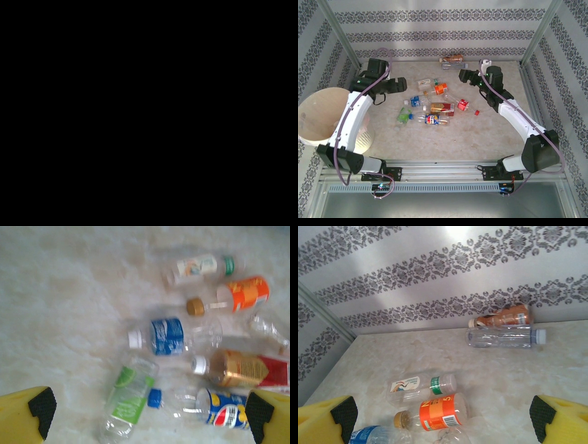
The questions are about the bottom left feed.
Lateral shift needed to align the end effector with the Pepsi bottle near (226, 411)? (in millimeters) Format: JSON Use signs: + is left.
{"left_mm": -122}
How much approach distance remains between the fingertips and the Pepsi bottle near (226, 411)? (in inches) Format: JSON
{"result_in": 5.8}
